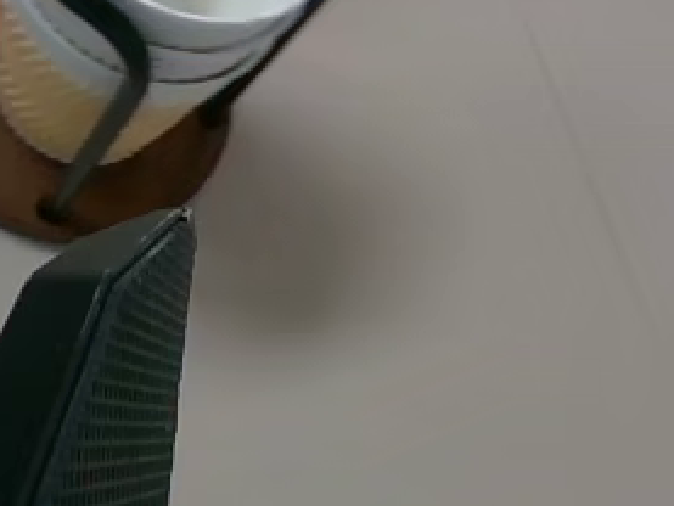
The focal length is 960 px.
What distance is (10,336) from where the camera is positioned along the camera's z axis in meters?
0.074

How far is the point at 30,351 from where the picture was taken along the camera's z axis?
7.2 cm

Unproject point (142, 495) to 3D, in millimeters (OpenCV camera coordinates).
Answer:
(-16, 20, 84)

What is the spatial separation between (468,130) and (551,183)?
43mm

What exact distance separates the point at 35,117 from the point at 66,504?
226mm

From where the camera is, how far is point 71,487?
68 millimetres

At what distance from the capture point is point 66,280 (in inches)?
3.13

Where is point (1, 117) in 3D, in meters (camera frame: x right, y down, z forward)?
(-0.103, -0.042, 0.292)

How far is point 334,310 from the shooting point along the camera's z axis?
1.108 feet

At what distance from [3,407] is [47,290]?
13mm

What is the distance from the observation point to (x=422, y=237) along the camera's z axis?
361 millimetres

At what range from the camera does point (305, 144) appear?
346mm

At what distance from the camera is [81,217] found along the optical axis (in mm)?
299

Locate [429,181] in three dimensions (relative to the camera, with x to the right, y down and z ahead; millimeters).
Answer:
(36, -28, 369)

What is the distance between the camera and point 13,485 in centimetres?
6.3
